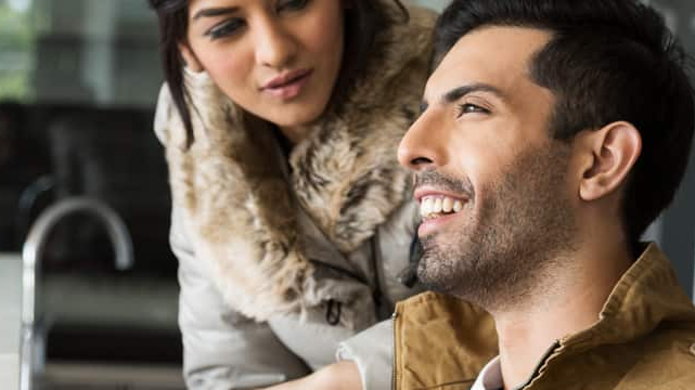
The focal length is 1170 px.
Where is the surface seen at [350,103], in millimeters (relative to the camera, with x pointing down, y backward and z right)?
(-125, -1598, 4)

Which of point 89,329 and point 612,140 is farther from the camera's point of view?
point 89,329

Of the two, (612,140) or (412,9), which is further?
(412,9)

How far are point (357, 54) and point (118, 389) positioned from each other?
2225 millimetres

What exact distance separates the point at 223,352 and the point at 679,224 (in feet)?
2.39

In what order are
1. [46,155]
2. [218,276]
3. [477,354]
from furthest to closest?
[46,155] → [218,276] → [477,354]

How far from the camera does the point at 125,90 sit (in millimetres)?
3506

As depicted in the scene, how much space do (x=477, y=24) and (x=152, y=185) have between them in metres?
2.34

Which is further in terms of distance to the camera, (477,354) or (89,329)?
(89,329)

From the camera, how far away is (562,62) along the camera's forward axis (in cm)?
124

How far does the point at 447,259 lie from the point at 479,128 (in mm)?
144

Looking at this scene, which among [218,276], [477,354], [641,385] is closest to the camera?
[641,385]

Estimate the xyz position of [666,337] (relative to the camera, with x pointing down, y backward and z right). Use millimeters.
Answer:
(143, -1171, 319)

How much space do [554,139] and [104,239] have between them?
8.38 ft

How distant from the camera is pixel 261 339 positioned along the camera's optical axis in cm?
171

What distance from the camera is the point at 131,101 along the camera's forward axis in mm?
3518

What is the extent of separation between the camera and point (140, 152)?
353 centimetres

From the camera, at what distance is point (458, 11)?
1391 mm

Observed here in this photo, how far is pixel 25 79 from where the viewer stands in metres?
3.52

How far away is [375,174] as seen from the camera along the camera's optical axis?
1.61 metres

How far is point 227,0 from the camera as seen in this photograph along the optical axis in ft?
4.92

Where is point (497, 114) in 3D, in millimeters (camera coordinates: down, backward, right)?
(-86, -1243, 159)

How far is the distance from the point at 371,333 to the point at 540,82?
40 centimetres
